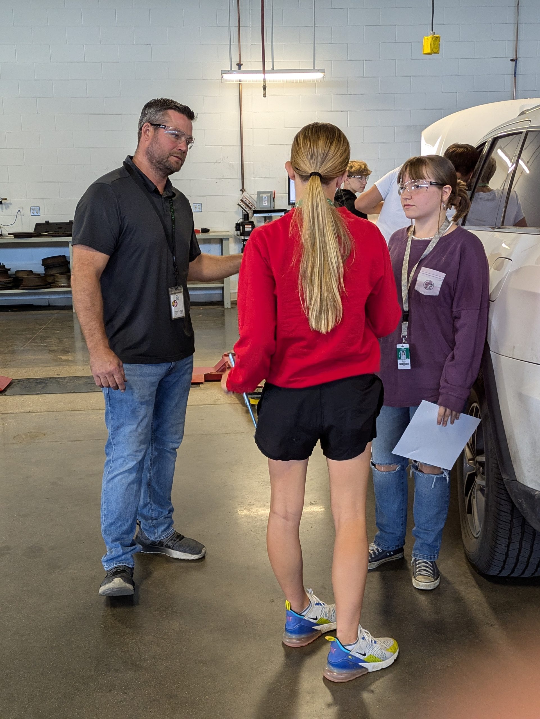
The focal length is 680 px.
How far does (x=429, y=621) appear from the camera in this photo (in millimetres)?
2361

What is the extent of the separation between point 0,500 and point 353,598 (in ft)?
7.11

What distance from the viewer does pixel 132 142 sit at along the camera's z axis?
9.65 metres

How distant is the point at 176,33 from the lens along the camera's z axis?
933 centimetres

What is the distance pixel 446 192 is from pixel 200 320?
6.50 m

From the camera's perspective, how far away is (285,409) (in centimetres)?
194

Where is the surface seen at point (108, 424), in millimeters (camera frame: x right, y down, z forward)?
(-624, 250, 2605)

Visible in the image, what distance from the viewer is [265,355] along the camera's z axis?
188 cm

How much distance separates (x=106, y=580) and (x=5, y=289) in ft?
24.8

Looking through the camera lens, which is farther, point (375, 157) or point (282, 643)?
point (375, 157)

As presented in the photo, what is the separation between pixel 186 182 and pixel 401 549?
26.2 feet

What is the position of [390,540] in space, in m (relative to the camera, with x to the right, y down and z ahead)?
(0.49, 0.74, 2.74)

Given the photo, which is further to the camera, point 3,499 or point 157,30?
point 157,30

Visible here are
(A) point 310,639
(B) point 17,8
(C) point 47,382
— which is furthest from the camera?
(B) point 17,8

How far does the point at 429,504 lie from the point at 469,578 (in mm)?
358

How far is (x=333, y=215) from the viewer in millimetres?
1804

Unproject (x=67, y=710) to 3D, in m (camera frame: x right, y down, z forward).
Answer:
(-0.59, 1.02, 1.96)

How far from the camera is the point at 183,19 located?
9.30 metres

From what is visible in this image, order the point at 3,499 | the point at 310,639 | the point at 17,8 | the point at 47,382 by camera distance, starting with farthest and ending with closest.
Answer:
the point at 17,8 > the point at 47,382 > the point at 3,499 > the point at 310,639

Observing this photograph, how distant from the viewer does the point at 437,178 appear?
94.9 inches

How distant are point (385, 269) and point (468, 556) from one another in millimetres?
1399

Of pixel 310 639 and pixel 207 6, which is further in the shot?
pixel 207 6

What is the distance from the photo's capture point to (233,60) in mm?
9461
